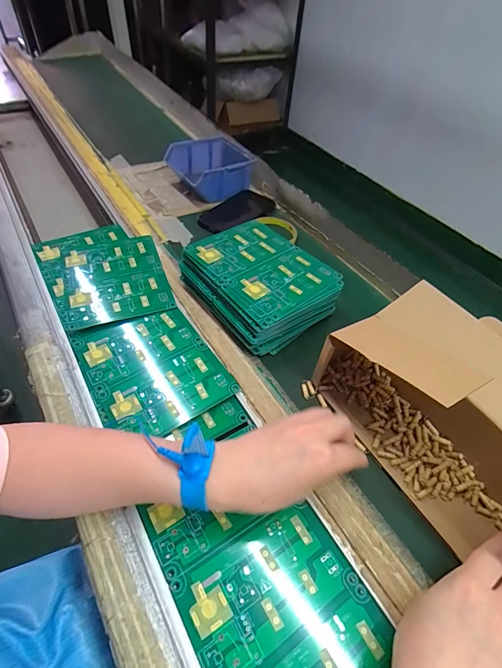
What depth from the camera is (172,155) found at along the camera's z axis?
2.226ft

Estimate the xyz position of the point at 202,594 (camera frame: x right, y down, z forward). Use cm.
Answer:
(-4.0, 21.1, 28.8)

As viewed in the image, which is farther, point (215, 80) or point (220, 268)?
point (215, 80)

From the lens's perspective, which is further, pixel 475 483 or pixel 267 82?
pixel 267 82

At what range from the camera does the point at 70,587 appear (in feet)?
1.31

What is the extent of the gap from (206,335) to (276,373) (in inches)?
3.95

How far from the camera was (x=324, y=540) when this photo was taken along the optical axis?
0.32 metres

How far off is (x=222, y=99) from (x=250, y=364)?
220.0cm

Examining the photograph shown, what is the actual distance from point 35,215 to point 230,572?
120.9 centimetres

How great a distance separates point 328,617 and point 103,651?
0.25m

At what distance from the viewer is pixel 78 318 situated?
1.494 feet

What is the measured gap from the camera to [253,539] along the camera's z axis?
315 mm

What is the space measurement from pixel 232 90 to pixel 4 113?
128.0 centimetres

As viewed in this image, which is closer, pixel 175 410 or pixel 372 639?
pixel 372 639

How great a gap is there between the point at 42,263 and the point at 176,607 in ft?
1.53

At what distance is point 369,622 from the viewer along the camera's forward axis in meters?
0.28

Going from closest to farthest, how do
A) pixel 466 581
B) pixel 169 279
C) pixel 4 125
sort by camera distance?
pixel 466 581 → pixel 169 279 → pixel 4 125

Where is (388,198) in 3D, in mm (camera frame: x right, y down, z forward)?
(813, -803, 2112)

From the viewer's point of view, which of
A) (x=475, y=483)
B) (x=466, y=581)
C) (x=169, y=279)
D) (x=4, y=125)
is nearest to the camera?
(x=466, y=581)

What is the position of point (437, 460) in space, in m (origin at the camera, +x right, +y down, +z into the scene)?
(0.181, 0.123, 0.345)

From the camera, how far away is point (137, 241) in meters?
0.56

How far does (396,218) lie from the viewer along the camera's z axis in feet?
6.90

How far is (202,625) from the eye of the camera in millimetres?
276
